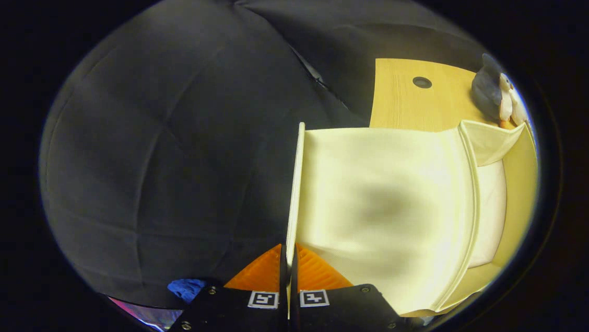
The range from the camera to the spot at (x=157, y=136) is 13 inches.
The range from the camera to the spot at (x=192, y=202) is 18 inches.
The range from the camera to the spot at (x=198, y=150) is 17 inches.
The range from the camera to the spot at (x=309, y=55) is 24 inches.
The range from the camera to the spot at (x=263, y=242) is 28 inches.
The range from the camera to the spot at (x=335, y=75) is 27 inches.
